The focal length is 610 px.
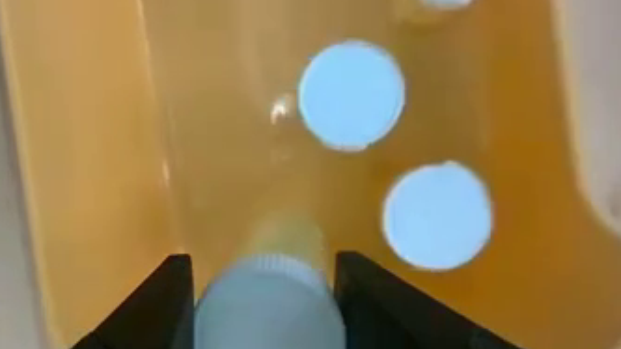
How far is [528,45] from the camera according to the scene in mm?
181

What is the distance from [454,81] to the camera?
0.703ft

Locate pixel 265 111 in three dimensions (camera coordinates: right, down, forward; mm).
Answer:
(-17, -23, 218)

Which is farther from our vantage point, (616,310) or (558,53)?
(558,53)

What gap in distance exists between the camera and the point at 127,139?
7.79 inches

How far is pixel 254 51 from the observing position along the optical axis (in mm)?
217

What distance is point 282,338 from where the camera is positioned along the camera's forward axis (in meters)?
0.099

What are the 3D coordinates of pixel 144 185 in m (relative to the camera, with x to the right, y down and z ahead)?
(-0.058, 0.004, 0.206)

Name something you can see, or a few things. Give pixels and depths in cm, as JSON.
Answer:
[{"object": "white cap", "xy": [265, 340], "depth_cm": 9.9}]

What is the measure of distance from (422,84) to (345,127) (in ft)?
0.223

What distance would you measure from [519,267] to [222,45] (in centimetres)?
12.0

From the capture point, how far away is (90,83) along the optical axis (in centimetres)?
17.7

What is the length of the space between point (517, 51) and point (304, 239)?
0.299ft

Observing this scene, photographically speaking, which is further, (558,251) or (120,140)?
(120,140)

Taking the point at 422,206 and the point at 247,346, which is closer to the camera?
the point at 247,346

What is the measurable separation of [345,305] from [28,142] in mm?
90

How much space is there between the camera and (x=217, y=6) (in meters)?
0.216

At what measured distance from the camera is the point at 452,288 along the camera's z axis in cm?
19.1
